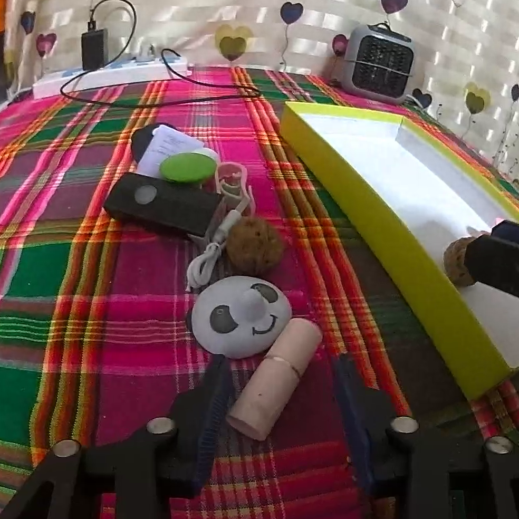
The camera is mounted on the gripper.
Where should a robot be, right or left of the black box @ x=158, y=204, to pull it away from the side edge of the picture it's nearest?
Answer: Right.
After mirroring the image left-to-right, which would appear higher, the pink clip or the pink cylinder @ x=275, y=380?
Answer: The pink clip.
The black box @ x=158, y=204 would fall on which page of a book spread, left or right, if the image is printed mirrored?
Answer: Right.
